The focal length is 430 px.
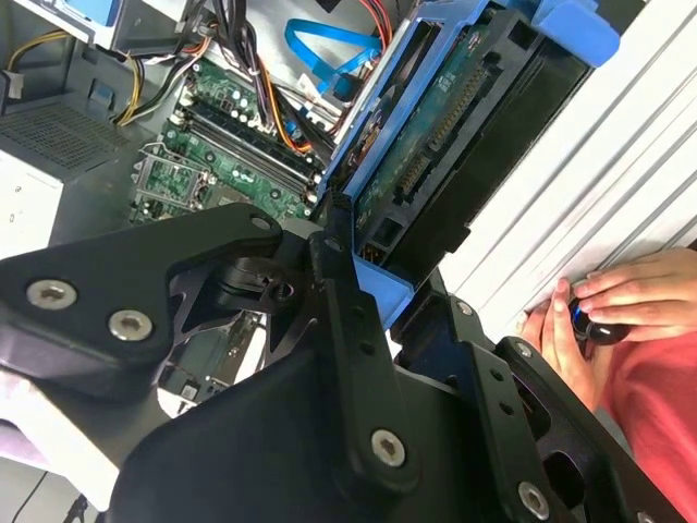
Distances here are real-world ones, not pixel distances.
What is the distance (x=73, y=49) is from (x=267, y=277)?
0.435m

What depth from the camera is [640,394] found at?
1.890ft

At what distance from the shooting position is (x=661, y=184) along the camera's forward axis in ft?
1.442

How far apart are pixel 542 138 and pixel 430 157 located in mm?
369

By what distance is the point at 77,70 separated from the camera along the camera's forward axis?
0.421 metres

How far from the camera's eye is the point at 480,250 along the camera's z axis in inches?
19.33

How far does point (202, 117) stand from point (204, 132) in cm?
1.9

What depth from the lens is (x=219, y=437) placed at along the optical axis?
0.063 meters

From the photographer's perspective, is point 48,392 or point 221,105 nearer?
point 48,392

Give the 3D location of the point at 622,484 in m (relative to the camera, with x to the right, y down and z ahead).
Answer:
(0.056, 0.046, 0.087)

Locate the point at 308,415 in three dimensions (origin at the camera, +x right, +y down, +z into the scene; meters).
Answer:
(-0.007, 0.027, 0.074)

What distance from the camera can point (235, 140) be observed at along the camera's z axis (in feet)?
1.395

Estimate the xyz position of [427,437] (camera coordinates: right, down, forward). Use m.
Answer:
(0.015, 0.033, 0.079)

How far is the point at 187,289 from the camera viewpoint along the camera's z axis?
0.318 ft

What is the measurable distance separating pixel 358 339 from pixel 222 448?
32 mm

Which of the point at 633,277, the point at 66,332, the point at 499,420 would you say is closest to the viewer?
the point at 66,332

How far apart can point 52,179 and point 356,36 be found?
242mm

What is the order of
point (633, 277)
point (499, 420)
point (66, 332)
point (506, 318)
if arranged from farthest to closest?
point (506, 318)
point (633, 277)
point (499, 420)
point (66, 332)

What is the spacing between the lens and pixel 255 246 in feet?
0.358

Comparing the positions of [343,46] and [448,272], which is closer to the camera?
[343,46]

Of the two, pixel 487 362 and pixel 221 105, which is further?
pixel 221 105

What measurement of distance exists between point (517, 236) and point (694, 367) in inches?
11.12

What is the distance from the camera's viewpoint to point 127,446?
2.48 inches
